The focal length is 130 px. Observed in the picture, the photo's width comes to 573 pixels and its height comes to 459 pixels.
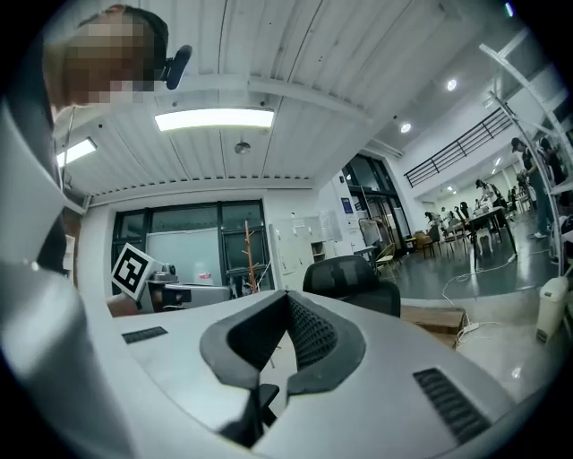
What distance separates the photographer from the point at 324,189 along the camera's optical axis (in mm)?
3339

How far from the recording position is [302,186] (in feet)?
10.157

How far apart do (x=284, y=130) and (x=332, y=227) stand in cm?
192.5

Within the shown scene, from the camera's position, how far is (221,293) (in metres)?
0.174

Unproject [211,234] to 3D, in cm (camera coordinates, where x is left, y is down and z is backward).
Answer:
(157.2, 19.7, -260.1)

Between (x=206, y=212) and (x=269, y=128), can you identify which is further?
(x=206, y=212)

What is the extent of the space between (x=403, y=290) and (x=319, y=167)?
282.1 centimetres

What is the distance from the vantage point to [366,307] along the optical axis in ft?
1.687

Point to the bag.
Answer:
[280, 362]

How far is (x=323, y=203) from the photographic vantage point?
317.8cm

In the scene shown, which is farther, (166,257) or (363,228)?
(363,228)

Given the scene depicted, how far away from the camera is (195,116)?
945 mm

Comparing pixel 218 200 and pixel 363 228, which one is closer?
pixel 218 200

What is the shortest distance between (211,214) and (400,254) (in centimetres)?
598.5

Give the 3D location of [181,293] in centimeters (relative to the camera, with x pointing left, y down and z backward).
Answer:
(15.7, 10.2, -15.7)

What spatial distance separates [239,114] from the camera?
1.069 meters

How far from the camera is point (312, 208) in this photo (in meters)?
3.049

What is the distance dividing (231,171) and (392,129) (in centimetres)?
597.0
